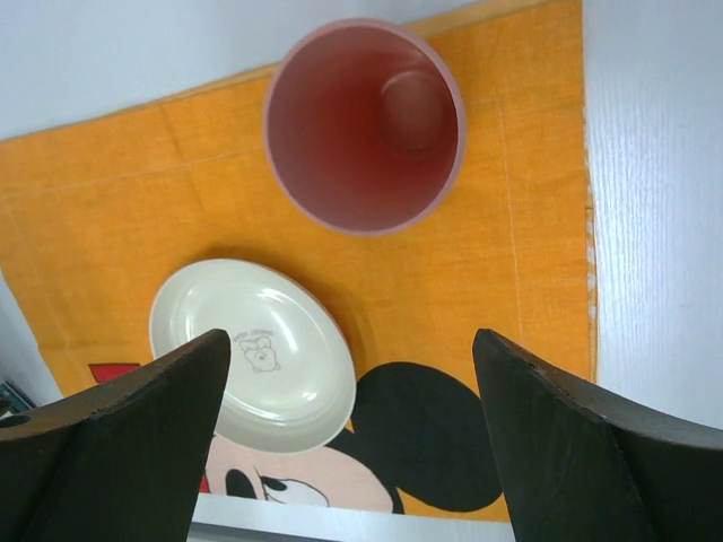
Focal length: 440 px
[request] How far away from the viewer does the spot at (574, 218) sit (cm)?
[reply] 28.7 cm.
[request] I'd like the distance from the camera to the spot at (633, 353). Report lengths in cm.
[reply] 31.3 cm.
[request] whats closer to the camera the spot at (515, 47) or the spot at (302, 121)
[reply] The spot at (302, 121).
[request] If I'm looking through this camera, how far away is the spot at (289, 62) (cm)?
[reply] 18.0 cm.
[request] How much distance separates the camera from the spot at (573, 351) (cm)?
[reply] 32.1 cm.
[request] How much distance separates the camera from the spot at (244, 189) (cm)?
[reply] 34.8 cm.
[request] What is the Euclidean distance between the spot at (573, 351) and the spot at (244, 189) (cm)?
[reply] 27.7 cm.
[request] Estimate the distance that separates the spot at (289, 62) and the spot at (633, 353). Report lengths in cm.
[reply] 29.7 cm.
